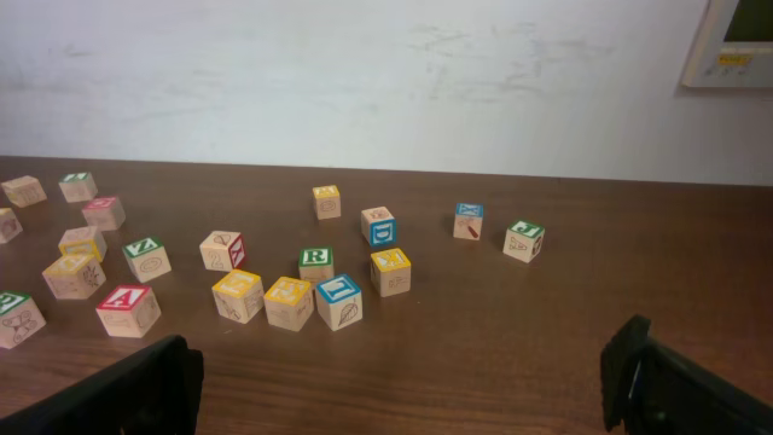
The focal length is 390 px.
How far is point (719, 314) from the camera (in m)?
0.357
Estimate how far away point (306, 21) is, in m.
0.552
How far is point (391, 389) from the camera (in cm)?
28.4
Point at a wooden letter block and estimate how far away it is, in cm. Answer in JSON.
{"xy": [237, 290], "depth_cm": 33.2}
